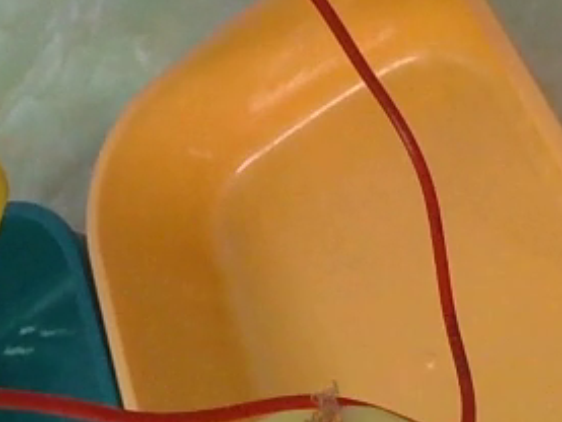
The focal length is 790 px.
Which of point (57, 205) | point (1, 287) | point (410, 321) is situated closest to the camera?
point (410, 321)

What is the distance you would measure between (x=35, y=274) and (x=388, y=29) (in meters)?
0.198

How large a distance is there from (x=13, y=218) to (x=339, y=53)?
14.5 cm

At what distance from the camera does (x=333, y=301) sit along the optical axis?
0.302m

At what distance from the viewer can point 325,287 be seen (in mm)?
304

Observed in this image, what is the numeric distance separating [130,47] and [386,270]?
186 mm

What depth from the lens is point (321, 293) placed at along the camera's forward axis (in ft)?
1.001

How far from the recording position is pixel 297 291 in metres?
0.311

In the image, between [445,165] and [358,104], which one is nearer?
[445,165]

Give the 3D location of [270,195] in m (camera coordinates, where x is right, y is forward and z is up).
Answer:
(-0.004, 0.324, 0.007)

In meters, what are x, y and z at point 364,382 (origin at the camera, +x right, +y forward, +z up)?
(0.030, 0.290, -0.061)

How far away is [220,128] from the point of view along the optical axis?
312 millimetres

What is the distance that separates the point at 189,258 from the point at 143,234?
2.4 centimetres

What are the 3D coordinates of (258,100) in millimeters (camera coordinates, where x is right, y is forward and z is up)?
(-8, 305, 43)

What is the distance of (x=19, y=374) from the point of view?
38.9cm

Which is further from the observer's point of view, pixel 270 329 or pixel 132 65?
pixel 132 65

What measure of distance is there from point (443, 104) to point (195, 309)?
0.400 feet

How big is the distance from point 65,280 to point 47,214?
71 mm

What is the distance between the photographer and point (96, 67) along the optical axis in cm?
40.7

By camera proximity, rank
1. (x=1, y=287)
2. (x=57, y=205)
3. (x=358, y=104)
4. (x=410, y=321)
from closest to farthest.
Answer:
(x=410, y=321)
(x=358, y=104)
(x=1, y=287)
(x=57, y=205)

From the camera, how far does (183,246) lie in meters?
0.320

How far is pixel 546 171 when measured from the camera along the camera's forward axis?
0.863 feet

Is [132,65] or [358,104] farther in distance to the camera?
[132,65]
